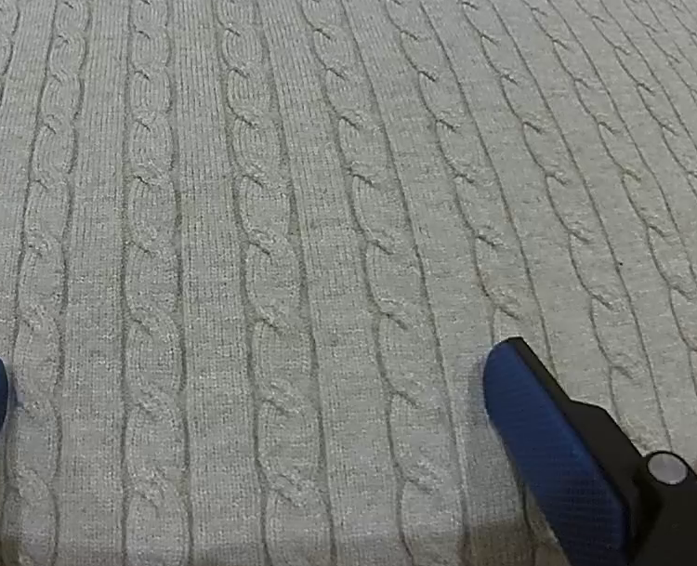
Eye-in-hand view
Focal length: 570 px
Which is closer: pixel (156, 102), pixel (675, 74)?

pixel (156, 102)

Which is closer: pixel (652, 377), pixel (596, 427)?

pixel (596, 427)

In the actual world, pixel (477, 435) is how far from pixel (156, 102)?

4.1 inches

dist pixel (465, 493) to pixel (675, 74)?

5.9 inches

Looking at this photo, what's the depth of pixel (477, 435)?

4.2 inches

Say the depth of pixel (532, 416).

3.7 inches

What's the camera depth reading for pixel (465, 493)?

4.0 inches

